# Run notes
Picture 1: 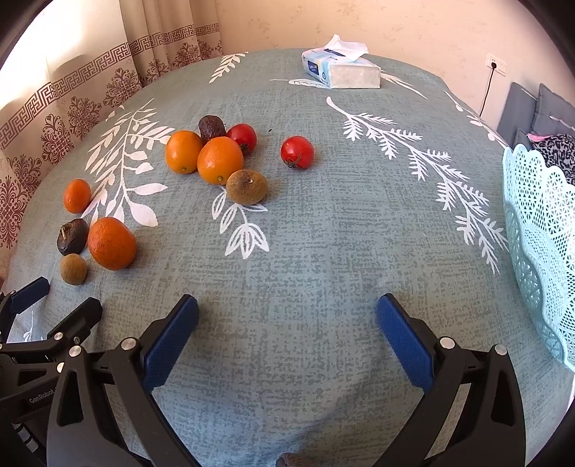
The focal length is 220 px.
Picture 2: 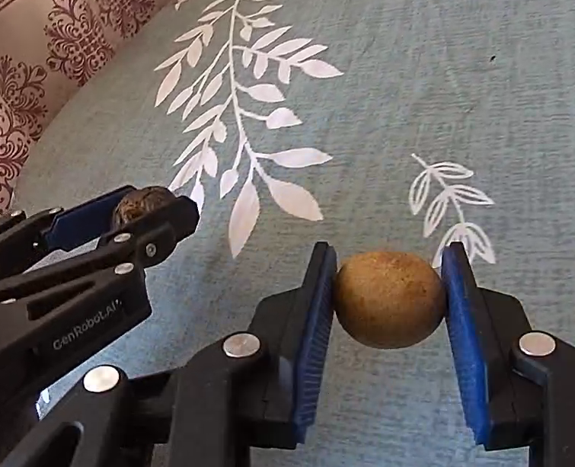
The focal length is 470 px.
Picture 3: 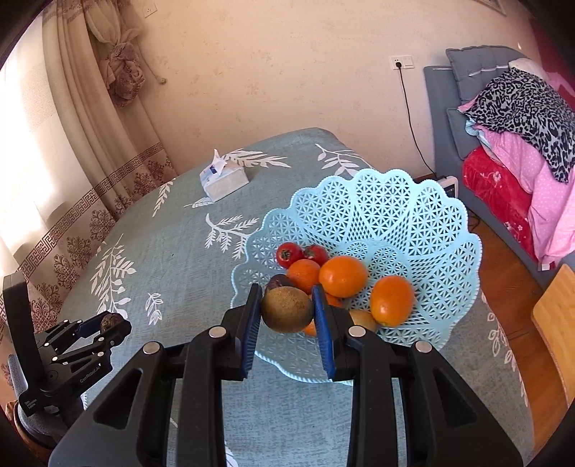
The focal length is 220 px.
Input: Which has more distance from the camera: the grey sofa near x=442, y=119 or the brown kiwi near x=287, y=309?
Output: The grey sofa
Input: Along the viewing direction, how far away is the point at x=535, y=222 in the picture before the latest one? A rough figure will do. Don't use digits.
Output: Eighteen centimetres
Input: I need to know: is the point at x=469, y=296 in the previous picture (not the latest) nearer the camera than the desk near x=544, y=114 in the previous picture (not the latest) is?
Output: Yes
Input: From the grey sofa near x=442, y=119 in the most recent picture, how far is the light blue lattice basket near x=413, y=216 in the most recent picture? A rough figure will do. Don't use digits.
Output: One hundred thirty-six centimetres
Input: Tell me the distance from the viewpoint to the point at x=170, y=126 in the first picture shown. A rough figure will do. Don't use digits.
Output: Twenty-four centimetres
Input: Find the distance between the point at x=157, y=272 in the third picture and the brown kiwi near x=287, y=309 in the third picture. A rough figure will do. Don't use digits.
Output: Thirty-two centimetres
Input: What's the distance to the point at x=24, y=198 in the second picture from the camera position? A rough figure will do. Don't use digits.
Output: Thirty-seven centimetres
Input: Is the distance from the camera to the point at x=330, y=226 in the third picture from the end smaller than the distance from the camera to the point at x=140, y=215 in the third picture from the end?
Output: Yes
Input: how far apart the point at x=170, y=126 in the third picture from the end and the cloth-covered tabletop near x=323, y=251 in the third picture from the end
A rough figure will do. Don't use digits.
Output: Twenty-six centimetres
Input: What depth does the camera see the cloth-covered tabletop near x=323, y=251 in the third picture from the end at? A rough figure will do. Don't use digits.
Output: Thirteen centimetres
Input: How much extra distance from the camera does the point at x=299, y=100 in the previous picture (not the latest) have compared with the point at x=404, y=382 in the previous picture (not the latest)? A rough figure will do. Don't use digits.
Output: Thirteen centimetres
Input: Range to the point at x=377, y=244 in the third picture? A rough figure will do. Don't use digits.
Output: Twenty-two centimetres
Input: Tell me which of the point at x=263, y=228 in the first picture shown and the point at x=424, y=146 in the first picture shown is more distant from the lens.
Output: The point at x=424, y=146 in the first picture shown
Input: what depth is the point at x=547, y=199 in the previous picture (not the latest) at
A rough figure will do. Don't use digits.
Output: Eighteen centimetres
